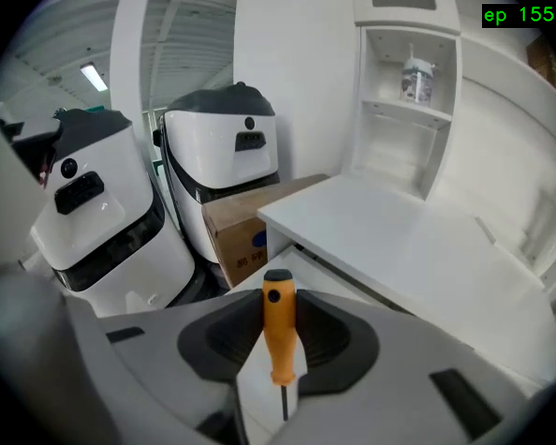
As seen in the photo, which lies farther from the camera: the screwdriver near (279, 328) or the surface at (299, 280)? The surface at (299, 280) is further away.
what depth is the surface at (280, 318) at The depth is 9.9 centimetres.
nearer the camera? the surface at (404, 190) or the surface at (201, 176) The surface at (404, 190) is closer to the camera.
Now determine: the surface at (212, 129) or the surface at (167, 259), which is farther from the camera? The surface at (167, 259) is the more distant one.
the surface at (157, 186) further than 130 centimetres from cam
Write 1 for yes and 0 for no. 0
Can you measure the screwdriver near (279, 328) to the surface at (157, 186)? Just about 73.6 centimetres.
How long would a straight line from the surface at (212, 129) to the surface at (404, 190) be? approx 70.3 centimetres
